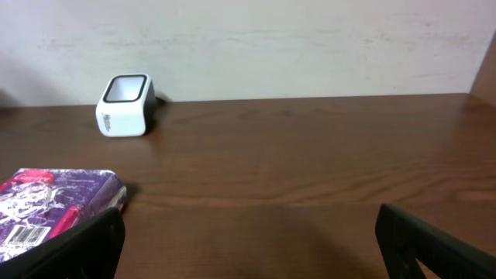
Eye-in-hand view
Q1. Moving the purple packet @ 52,198 away from the photo's centre by pushing: which side is the pusher on, right or left?
A1. right

Q2. If grasping right here misses the barcode @ 26,235, was the gripper too far to the left or right in the camera view?
A2. right

Q3. Suppose the picture is shown in a mirror. Does the barcode @ 26,235 then appear on the left?
A3. no

